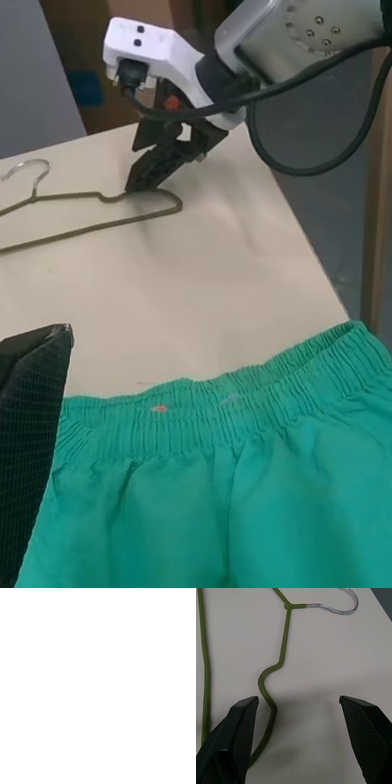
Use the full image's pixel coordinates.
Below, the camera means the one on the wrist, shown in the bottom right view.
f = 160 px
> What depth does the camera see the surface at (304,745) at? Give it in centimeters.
11.2cm
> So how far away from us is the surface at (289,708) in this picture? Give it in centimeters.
12.1cm
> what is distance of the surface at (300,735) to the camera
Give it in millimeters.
114mm
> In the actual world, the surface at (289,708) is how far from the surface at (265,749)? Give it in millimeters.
34mm
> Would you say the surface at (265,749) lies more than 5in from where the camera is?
no
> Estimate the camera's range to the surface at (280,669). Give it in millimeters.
133mm
